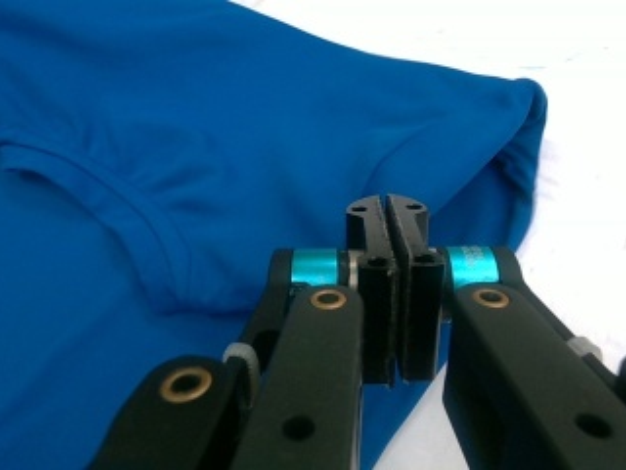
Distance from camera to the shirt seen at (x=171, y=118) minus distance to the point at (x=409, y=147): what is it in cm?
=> Something like 3.1 cm.
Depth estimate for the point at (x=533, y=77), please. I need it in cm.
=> 21.0 cm or so.
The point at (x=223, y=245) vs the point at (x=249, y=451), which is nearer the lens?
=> The point at (x=249, y=451) sits closer.
